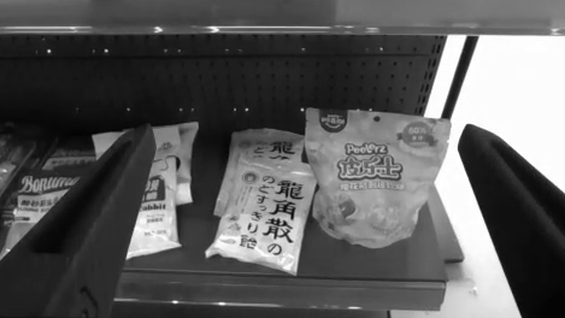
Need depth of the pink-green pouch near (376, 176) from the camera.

0.519 meters

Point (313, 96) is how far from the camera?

0.702 meters

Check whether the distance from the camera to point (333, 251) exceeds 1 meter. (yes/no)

No

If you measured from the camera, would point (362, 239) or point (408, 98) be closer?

Point (362, 239)

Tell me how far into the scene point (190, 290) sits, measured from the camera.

0.565 meters

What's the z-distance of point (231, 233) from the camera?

0.574 meters

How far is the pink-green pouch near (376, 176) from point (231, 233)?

0.219 meters

